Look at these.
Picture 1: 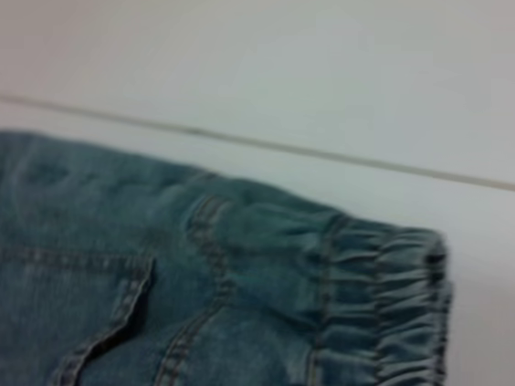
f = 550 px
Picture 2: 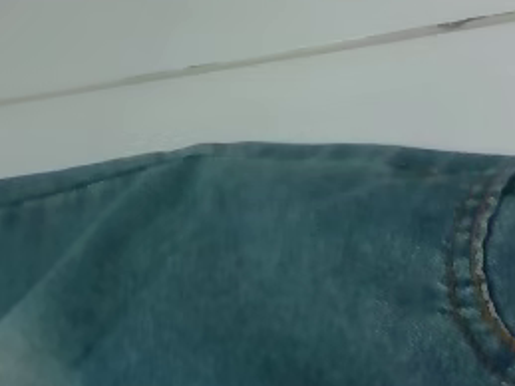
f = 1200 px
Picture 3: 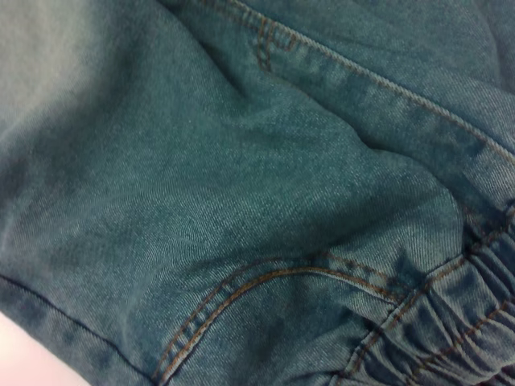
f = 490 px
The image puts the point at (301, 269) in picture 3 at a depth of 20.4 centimetres.
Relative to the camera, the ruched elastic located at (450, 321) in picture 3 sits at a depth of 18.6 centimetres.
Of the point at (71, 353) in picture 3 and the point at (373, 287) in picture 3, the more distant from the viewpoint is the point at (71, 353) in picture 3.
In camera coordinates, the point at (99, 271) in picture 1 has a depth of 28.0 centimetres.
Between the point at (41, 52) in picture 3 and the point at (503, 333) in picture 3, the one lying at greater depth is the point at (41, 52) in picture 3.
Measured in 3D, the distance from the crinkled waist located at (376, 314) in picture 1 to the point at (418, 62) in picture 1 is 21.6 centimetres.
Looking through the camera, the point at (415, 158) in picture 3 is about 21.2 centimetres away.
